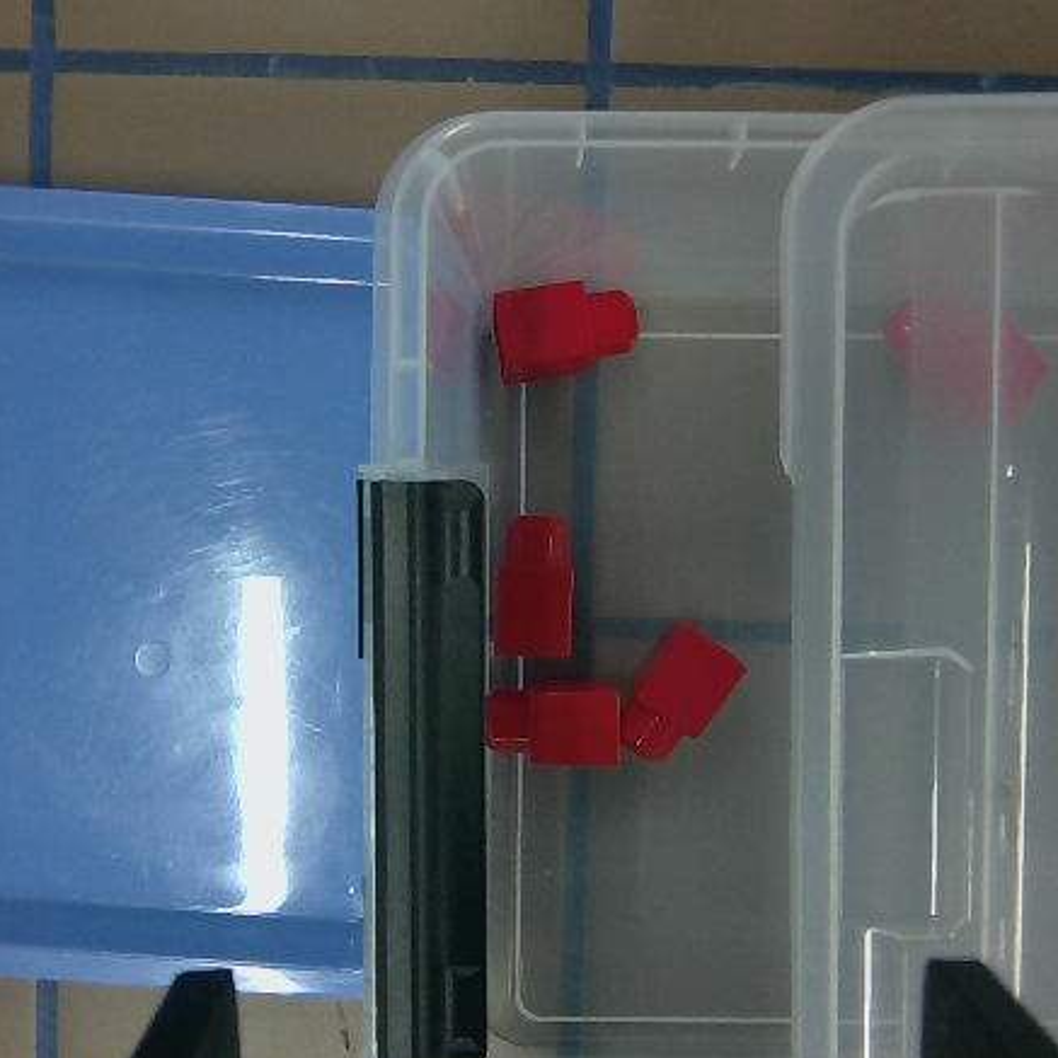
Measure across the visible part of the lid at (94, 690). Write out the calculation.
Actual size ≈ 32.2 cm
Endpoints: (89, 976), (103, 195)
Size in the image = √((103 − 89)² + (976 − 195)²) = 781 px
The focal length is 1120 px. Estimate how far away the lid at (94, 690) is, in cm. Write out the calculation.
Depth = focal length × actual size / size in the image = 1120 × 32.2 / 781 = 46.2 cm
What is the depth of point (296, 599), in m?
0.48
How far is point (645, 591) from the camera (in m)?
0.48
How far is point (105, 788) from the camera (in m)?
0.49
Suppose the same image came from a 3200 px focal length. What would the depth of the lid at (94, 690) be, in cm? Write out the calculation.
Depth = focal length × actual size / size in the image = 3200 × 32.2 / 781 = 131.9 cm
